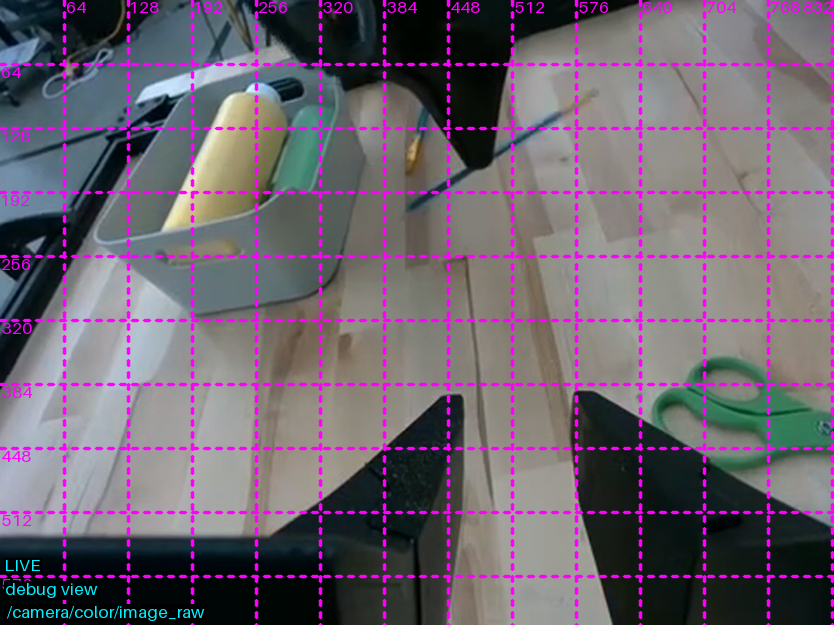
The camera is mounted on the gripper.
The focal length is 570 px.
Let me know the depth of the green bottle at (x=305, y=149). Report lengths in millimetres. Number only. 408
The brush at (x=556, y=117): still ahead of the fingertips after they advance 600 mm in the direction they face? no
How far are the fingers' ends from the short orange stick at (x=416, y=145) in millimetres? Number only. 399
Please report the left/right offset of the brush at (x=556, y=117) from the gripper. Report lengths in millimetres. right by 61
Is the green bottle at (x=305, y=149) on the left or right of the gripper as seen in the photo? left
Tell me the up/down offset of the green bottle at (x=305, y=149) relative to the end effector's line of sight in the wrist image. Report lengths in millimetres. up by 31
